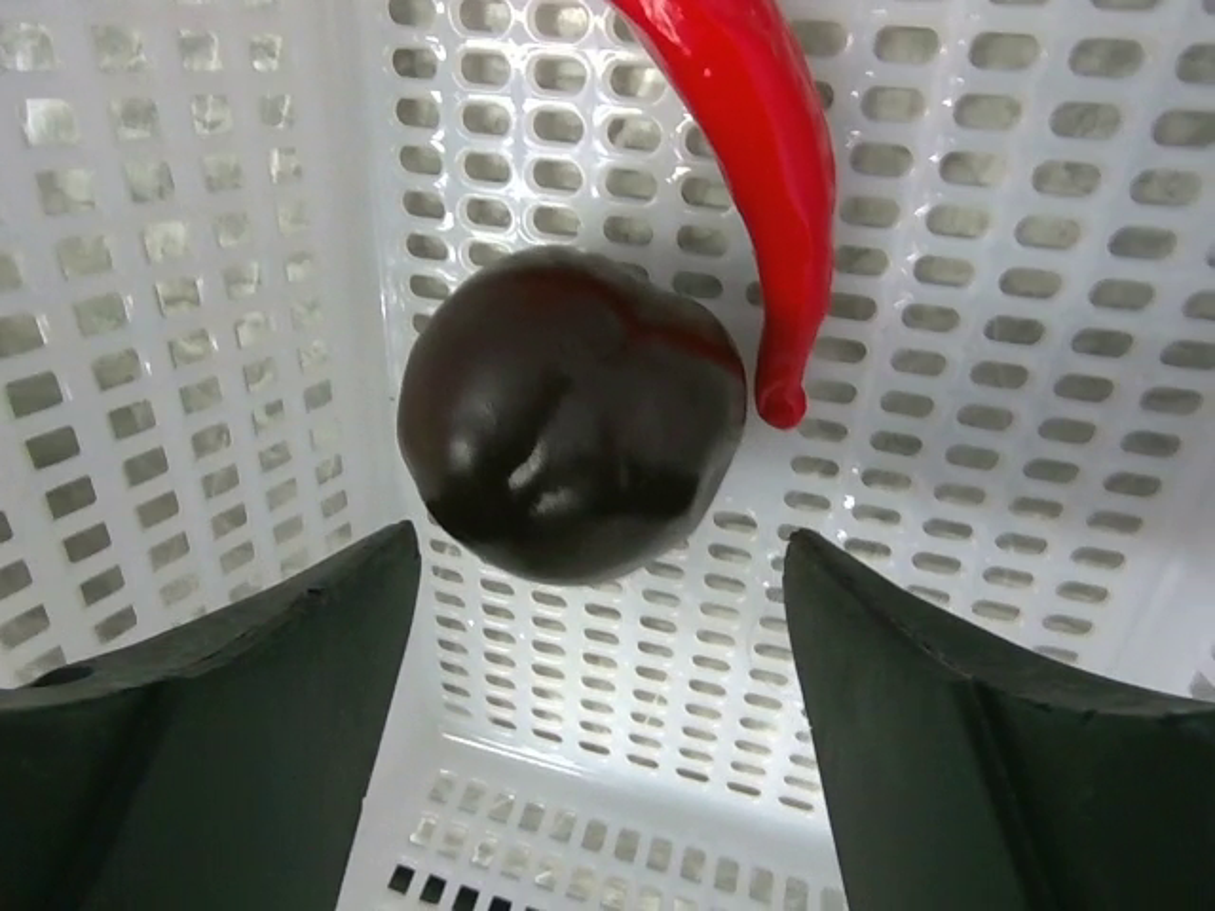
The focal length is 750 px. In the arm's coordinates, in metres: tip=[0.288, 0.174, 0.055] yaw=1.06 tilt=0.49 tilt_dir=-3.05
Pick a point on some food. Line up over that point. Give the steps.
Food: at (572, 416)
Spot straight below the gripper: (595, 544)
Offset right in the picture ≈ 0.002 m
Offset up in the picture ≈ 0.035 m
Picture right, in the arm's axes = (cos(yaw), sin(yaw)) = (cos(1.06), sin(1.06)) = (0.489, 0.872)
Picture up, in the arm's axes = (-sin(yaw), cos(yaw)) = (-0.872, 0.489)
Move = offset right × picture right + offset up × picture up = 0.002 × (0.489, 0.872) + 0.035 × (-0.872, 0.489) = (-0.030, 0.019) m
Target = tip + move = (0.288, 0.174) + (-0.030, 0.019) = (0.258, 0.193) m
Distance to move = √((-0.030)² + 0.019²) = 0.036 m
Lined up already (within 0.02 m)? 0.036 ≥ 0.02, so no
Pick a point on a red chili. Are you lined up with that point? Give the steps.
Red chili: at (731, 57)
Spot straight below the gripper: (595, 544)
Offset right in the picture ≈ 0.021 m
Offset up in the picture ≈ 0.086 m
Picture right, in the arm's axes = (cos(yaw), sin(yaw)) = (cos(1.06), sin(1.06)) = (0.489, 0.872)
Picture up, in the arm's axes = (-sin(yaw), cos(yaw)) = (-0.872, 0.489)
Move = offset right × picture right + offset up × picture up = 0.021 × (0.489, 0.872) + 0.086 × (-0.872, 0.489) = (-0.065, 0.060) m
Target = tip + move = (0.288, 0.174) + (-0.065, 0.060) = (0.223, 0.234) m
Distance to move = √((-0.065)² + 0.060²) = 0.088 m
Lined up (within 0.02 m)? 0.088 ≥ 0.02, so no
